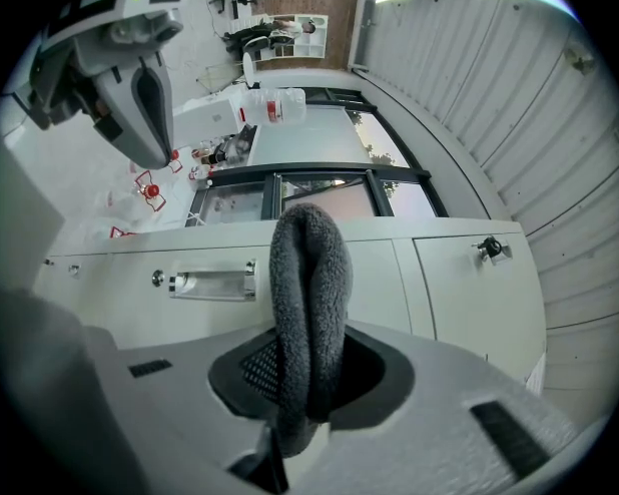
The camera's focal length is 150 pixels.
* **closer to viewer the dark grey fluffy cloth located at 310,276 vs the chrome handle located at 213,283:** dark grey fluffy cloth
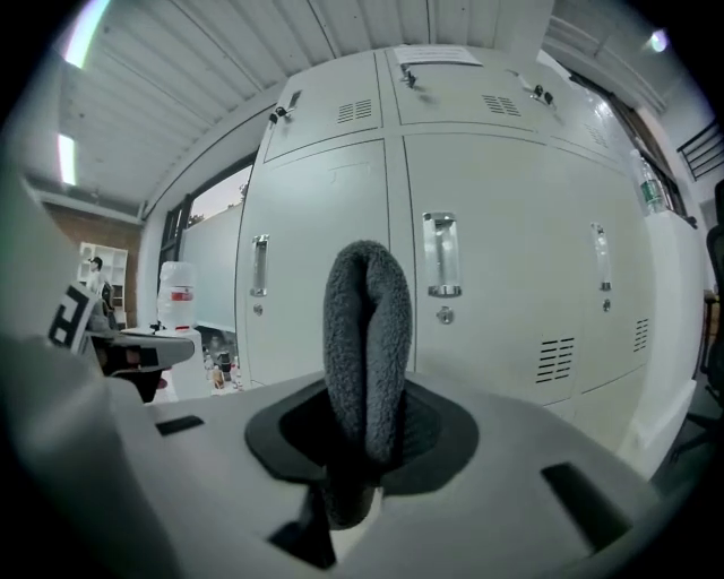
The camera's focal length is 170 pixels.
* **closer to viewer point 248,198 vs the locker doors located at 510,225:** locker doors located at 510,225
